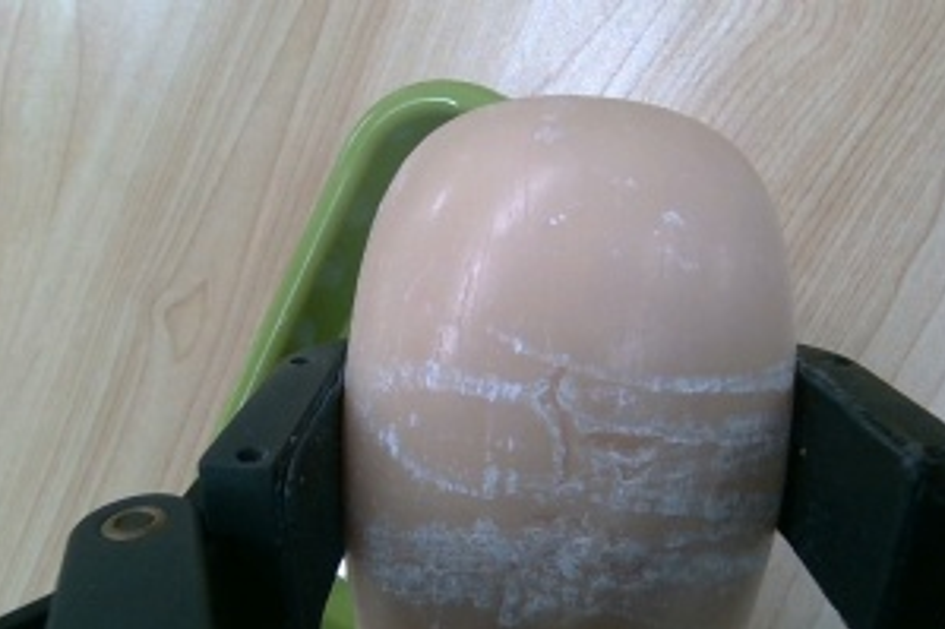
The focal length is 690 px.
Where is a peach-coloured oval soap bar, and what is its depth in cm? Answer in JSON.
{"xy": [570, 361], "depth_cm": 6.5}
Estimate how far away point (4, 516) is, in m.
0.19
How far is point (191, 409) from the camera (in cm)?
17.9
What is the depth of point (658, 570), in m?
0.07
